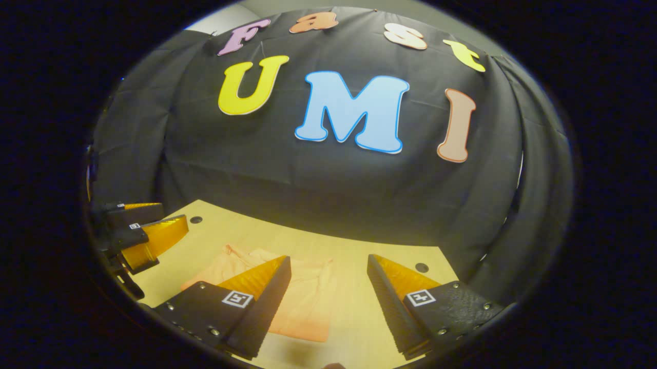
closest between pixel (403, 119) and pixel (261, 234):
Pixel (403, 119).
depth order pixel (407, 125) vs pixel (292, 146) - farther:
Pixel (292, 146).
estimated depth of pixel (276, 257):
0.418 m.
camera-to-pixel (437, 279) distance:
0.364 m.
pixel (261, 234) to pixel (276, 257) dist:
0.124 m.
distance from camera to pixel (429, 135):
0.434 m.
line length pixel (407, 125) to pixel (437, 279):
0.573 m.
